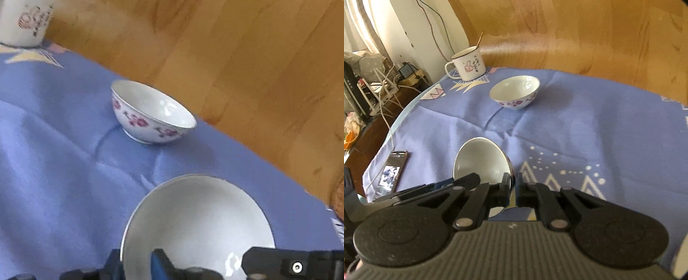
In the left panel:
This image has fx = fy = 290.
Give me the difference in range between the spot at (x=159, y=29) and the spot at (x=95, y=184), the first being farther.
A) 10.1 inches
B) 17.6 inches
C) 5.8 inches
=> A
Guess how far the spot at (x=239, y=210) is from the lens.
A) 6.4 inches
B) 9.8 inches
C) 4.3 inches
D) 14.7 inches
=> A
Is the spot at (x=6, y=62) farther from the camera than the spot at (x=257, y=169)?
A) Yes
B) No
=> B
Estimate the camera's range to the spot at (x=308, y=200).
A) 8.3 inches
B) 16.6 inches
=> B
